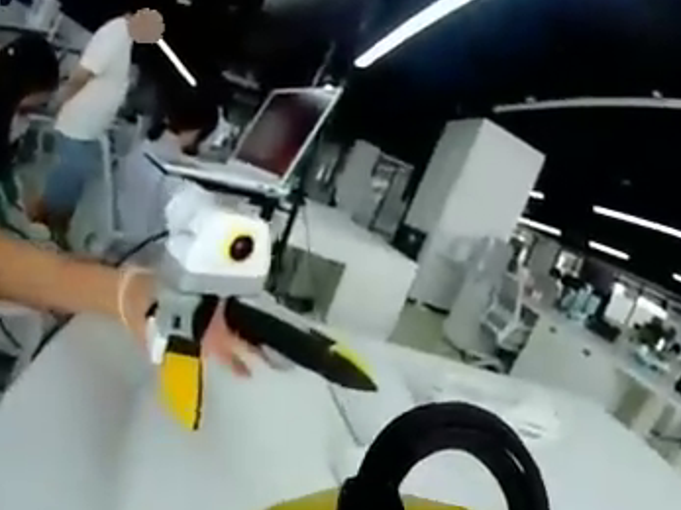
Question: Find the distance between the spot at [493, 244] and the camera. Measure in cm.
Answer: About 394.2 centimetres from the camera.

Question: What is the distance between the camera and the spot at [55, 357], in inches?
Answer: It's about 12.7 inches away.

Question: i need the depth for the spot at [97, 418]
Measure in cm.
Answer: 27.9 centimetres from the camera.

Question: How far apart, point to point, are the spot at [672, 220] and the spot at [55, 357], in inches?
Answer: I'd say 220.4 inches.

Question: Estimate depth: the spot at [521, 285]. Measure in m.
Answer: Approximately 3.255 metres.

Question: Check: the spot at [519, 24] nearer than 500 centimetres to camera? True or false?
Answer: True

